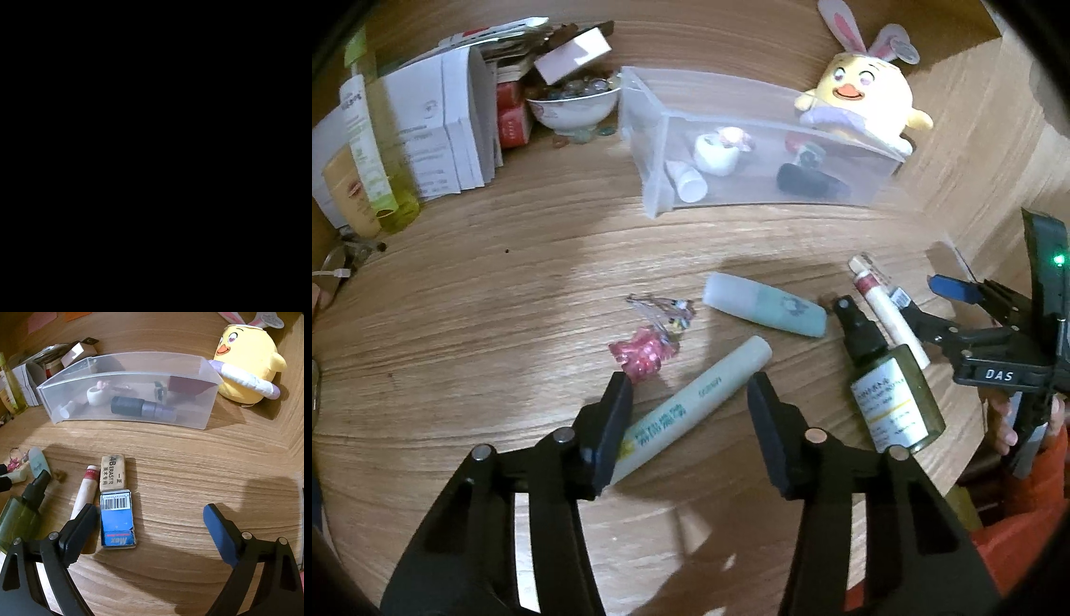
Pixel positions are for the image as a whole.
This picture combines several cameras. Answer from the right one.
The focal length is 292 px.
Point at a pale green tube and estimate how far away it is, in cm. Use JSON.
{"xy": [691, 411], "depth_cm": 11.3}
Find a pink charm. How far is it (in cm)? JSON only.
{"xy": [644, 355], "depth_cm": 13.8}
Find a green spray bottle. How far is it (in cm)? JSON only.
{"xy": [887, 388], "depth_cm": 10.8}
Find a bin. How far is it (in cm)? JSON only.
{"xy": [756, 156], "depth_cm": 18.0}
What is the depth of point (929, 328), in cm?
14.9
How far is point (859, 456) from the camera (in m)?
0.067
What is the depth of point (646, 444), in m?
0.102
